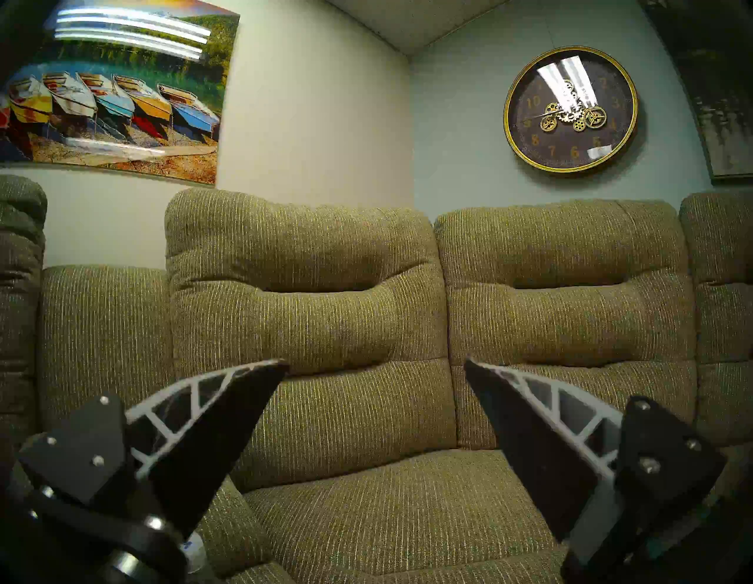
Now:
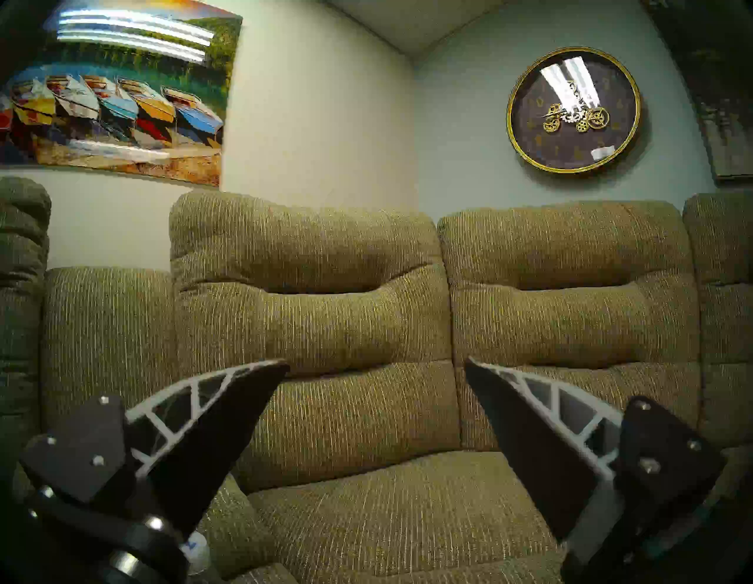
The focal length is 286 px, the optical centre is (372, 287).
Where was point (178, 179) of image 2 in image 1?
[173, 177]
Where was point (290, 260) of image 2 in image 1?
[286, 258]
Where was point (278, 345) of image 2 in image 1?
[274, 344]
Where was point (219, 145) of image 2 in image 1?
[215, 143]
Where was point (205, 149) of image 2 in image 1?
[201, 147]
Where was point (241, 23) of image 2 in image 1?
[238, 21]
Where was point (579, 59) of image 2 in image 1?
[577, 58]
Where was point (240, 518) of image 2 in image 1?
[236, 517]
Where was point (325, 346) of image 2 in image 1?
[321, 344]
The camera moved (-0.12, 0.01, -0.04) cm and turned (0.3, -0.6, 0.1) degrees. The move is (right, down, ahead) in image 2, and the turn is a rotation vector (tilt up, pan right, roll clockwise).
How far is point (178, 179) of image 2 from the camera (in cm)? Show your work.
In image 1: (173, 177)
Lens distortion: too large to triangulate
Depth ≈ 89.4 cm
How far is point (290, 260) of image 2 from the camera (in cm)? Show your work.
In image 1: (286, 258)
Lens distortion: small
Without the rotation = (286, 258) rotated by (-0.3, 0.6, -0.1) degrees = (289, 260)
Parallax in x = 289 - 290 = -1 px, too small to triangulate
Depth ≈ 66.6 cm
